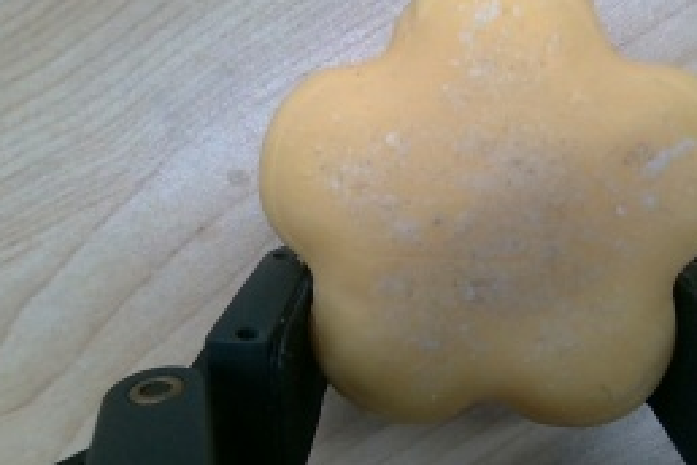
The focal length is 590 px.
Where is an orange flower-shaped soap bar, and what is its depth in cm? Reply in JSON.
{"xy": [503, 168], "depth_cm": 6.3}
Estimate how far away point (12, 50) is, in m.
0.104
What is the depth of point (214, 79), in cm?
10.3
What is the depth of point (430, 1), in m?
0.064
